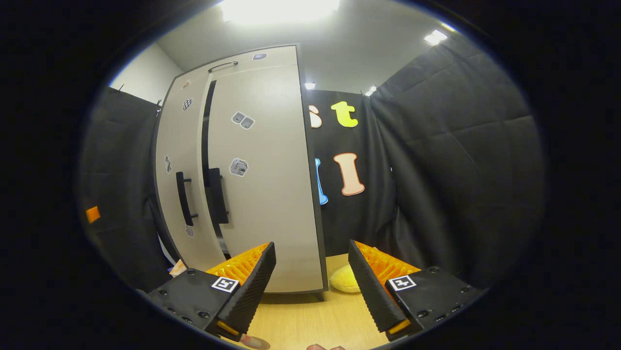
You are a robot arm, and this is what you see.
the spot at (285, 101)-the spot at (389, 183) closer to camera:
spot at (285, 101)
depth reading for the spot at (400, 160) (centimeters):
94
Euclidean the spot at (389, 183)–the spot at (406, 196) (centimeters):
18
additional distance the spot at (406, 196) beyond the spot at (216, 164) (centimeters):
59
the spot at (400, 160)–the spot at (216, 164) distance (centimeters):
105
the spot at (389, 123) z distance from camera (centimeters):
99
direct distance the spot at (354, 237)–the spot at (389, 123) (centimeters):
98
